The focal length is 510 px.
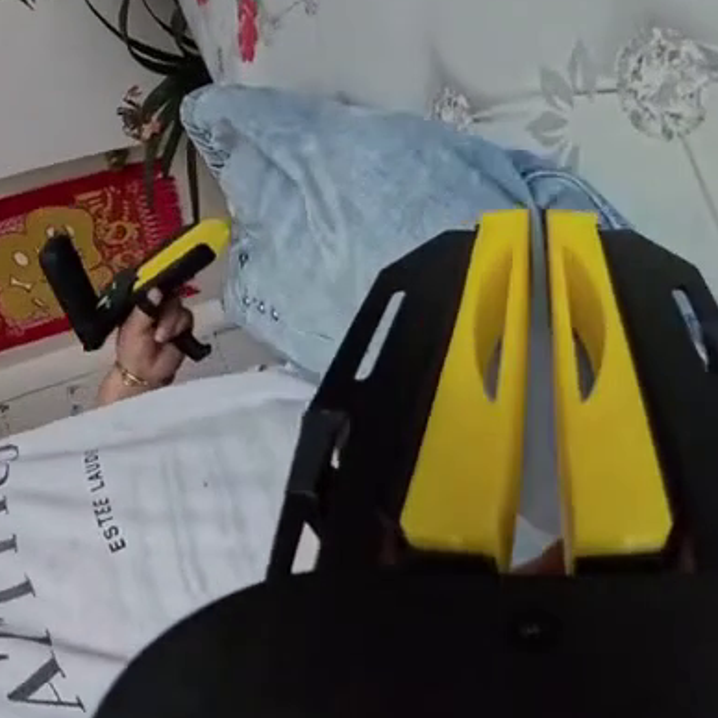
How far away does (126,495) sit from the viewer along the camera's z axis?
375 millimetres

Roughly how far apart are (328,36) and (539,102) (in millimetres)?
215

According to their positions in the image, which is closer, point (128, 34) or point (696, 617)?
point (696, 617)

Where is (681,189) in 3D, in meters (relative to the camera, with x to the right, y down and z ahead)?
(0.098, -0.049, 0.131)

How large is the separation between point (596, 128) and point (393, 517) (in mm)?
149

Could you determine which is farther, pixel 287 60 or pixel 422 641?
pixel 287 60

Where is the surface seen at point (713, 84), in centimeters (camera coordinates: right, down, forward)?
(9.7, -7.4, 10.6)

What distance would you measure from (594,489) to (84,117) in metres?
1.558

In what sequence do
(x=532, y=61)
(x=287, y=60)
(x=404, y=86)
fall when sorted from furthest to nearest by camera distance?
(x=287, y=60) → (x=404, y=86) → (x=532, y=61)

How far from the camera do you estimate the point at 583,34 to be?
0.455 ft

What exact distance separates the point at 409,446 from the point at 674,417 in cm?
3.9

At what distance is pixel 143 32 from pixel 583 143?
1331 millimetres

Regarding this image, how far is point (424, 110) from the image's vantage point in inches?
9.69

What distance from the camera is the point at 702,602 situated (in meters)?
0.045

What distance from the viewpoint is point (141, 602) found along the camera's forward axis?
320 millimetres

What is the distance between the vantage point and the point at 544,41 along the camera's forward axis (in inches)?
6.12

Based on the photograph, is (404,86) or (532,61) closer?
(532,61)

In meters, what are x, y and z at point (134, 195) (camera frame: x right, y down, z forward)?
(-0.805, -0.512, 1.710)

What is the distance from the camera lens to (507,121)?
0.629 ft

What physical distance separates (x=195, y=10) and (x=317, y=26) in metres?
0.515

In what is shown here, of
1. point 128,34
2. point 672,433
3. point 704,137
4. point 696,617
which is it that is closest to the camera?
point 696,617

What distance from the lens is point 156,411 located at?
0.440 meters

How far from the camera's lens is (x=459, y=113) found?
220 mm
